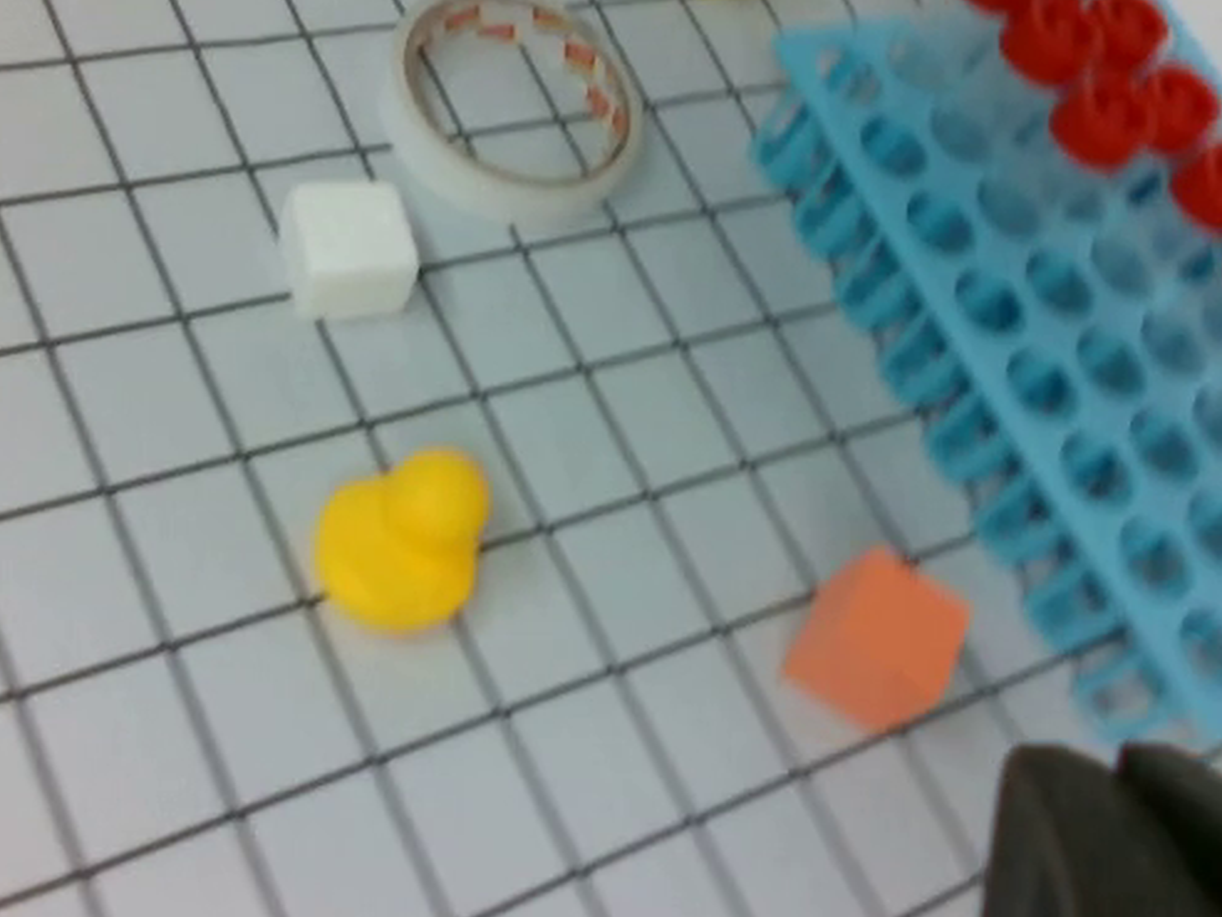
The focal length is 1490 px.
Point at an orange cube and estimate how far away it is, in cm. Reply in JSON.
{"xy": [876, 635], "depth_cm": 42.9}
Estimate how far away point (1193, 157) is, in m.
0.487
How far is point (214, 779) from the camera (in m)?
0.387
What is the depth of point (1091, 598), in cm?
48.2
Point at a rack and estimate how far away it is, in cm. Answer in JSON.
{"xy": [1106, 425], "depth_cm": 48.1}
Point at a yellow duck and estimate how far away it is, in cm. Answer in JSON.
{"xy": [397, 546], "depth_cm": 40.9}
